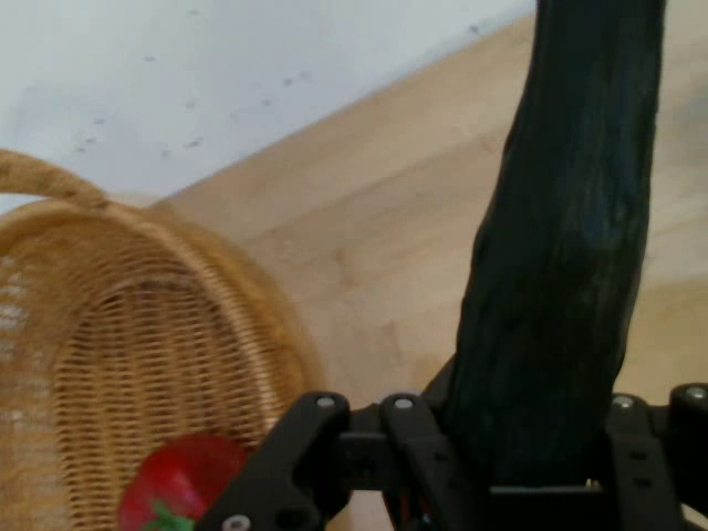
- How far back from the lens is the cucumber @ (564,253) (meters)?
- Looks like 0.108 m.
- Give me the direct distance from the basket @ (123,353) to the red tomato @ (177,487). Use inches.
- Estimated: 4.8 in.
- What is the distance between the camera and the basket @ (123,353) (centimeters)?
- Close to 42.1 cm.
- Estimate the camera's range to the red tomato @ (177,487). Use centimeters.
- It's 33.0 cm away.
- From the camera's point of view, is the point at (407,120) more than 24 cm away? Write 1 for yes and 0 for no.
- 1
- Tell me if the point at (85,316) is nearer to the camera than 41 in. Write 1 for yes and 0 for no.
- 1
